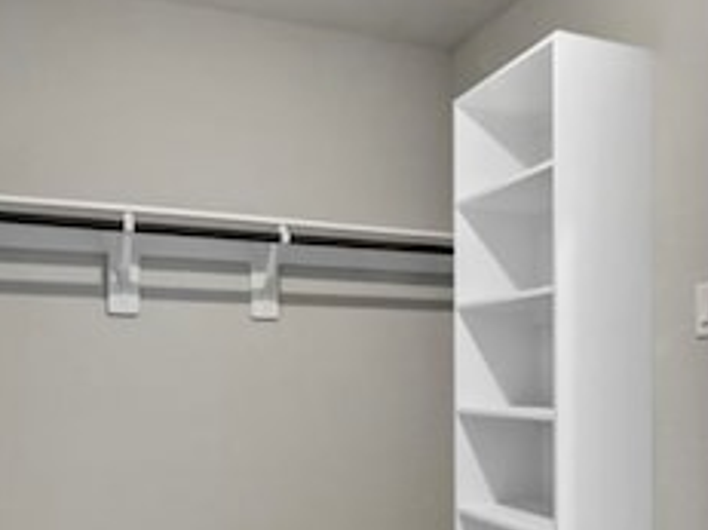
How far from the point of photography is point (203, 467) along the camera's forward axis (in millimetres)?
3371

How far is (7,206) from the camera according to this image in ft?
10.1

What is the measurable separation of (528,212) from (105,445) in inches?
59.0

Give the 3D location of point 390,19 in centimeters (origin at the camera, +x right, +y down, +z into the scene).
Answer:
(15, -82, 351)

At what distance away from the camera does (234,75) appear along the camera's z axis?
352 cm

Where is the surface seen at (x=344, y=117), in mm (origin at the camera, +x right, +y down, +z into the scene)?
(-7, -506, 3632)

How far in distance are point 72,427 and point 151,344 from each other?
1.11ft

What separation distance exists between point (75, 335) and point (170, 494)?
574 mm

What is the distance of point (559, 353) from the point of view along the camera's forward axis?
7.66ft

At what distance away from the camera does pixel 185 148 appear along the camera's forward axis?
3.46m

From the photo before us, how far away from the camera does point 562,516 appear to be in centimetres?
229

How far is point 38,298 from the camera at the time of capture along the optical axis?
330cm

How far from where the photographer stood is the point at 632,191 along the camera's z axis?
243 centimetres

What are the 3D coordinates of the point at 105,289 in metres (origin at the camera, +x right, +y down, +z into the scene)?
(-0.73, 0.09, 3.35)

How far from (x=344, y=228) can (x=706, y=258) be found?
1426 millimetres

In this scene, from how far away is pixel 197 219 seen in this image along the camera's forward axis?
3.28m

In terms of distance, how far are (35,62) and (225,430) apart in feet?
4.11

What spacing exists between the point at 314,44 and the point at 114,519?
1697mm
